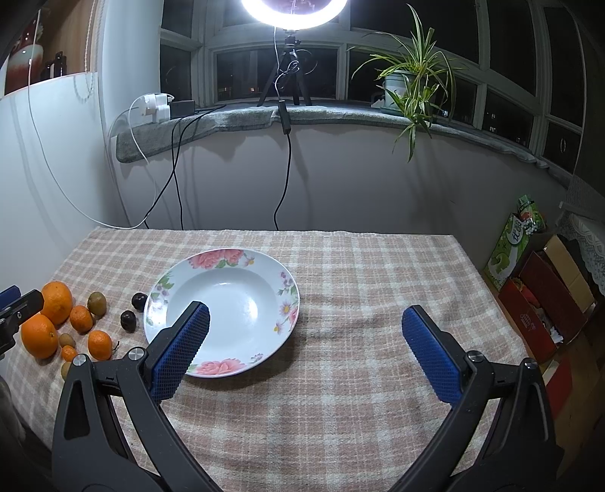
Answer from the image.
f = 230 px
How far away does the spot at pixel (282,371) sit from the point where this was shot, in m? 0.199 m.
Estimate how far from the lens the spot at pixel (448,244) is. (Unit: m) 0.369 m.
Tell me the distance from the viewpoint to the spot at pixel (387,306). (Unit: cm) 26.3 cm.
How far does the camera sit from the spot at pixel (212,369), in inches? 6.7 in.
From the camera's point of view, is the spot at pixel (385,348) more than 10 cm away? Yes.
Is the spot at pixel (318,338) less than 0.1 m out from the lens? No.
